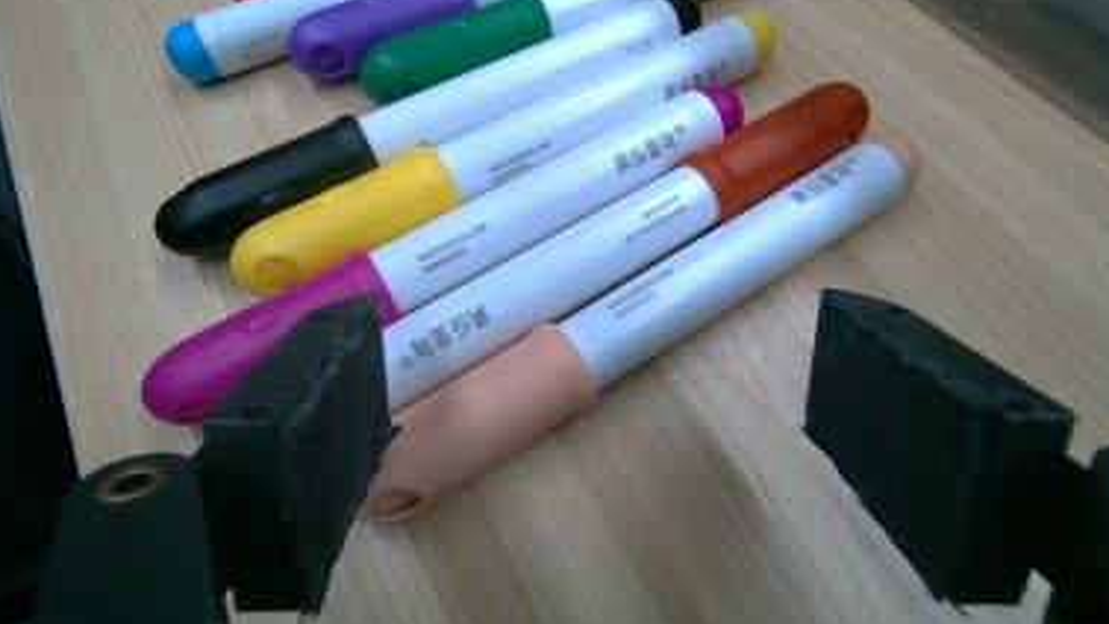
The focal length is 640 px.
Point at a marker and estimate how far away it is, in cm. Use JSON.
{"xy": [533, 387], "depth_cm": 11.2}
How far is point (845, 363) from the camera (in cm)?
8.6
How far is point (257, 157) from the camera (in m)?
0.14
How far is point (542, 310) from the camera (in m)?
0.12
